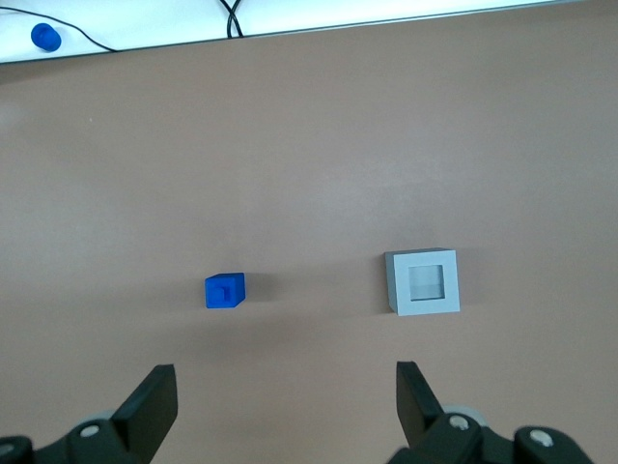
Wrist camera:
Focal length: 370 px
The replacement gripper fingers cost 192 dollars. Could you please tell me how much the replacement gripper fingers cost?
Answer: 192 dollars
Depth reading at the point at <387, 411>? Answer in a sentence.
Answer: Seen from the camera, the point at <387, 411> lies at a depth of 62.6 cm.
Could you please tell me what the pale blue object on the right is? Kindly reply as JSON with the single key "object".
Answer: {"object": "a square box-like block with a square recess"}
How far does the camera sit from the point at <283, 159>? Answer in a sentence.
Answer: From the look of it, the point at <283, 159> is 62.5 cm from the camera.
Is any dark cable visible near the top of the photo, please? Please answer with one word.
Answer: Yes
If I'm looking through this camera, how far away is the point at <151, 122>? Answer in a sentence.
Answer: In this image, the depth of the point at <151, 122> is roughly 63.1 cm.
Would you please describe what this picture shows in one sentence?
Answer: A small bright blue block and a larger pale blue block with a square recess sit on a plain brownish surface, with black gripper fingers at the bottom edge and dark cables and a round blue object near the top.
